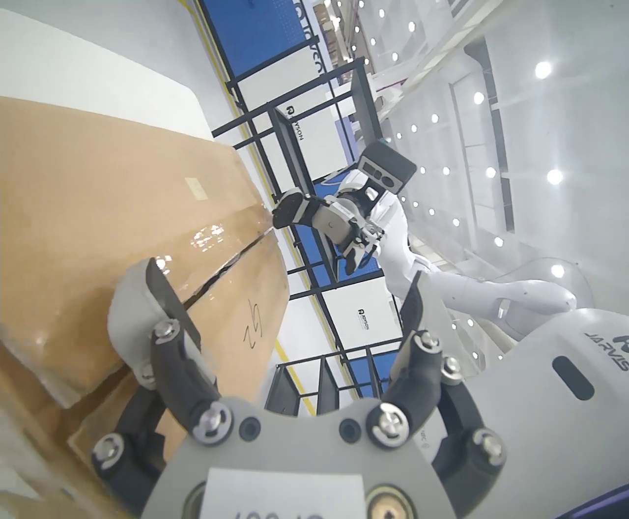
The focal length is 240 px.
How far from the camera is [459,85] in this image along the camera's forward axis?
177.00 inches

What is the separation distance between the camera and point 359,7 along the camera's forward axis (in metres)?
5.00

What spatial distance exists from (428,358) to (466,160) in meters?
6.44

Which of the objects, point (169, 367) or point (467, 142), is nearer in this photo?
point (169, 367)

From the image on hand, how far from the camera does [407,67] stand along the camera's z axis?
4.79 metres

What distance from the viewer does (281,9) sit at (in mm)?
2223

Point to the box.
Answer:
(99, 177)

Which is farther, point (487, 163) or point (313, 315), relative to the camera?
point (487, 163)

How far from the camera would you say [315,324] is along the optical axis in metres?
3.11

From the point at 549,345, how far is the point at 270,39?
329.9 cm

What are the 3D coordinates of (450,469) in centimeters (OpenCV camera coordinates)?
(4.2, 5.7, 6.1)

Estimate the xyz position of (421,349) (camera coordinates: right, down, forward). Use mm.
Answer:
(40, 28, 76)

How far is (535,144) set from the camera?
3648 millimetres

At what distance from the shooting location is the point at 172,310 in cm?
8.5

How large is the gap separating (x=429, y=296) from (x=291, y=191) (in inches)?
9.00

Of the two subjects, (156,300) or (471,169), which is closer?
(156,300)

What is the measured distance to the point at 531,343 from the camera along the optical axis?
13.88 inches

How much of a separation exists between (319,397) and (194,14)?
3.80m
